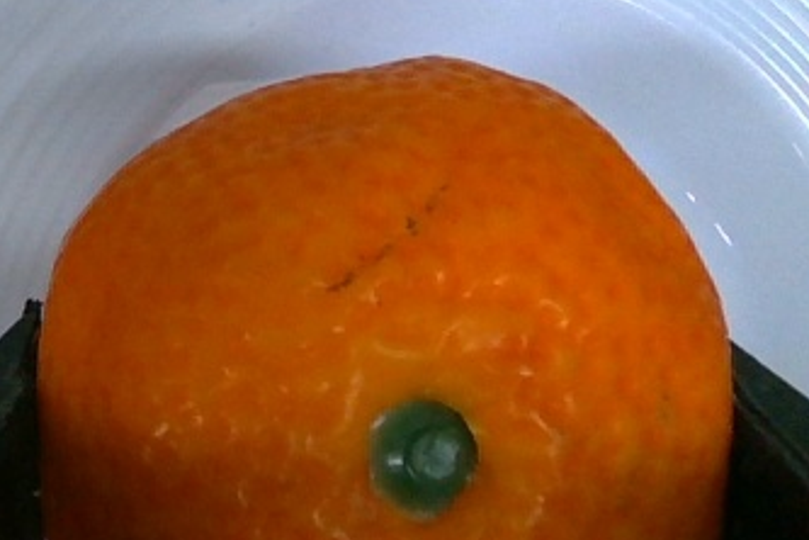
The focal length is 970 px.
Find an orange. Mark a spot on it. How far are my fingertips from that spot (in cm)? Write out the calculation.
Where the fingertips would meet: at (364, 358), depth ≈ 10.2 cm
Orange: at (351, 246), depth ≈ 7.6 cm
Forward = object depth − fingertip depth = 7.6 − 10.2 = -2.6 cm
Right of the fingertips ≈ -0.4 cm
Down from the fingertips ≈ -1.3 cm
Straight-line distance = √(forward² + right² + down²) = √((-2.6)² + (-0.4)² + (-1.3)²) = 2.9 cm
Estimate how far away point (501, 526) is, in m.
0.07
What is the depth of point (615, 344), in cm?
7.6
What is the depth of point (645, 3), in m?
0.18
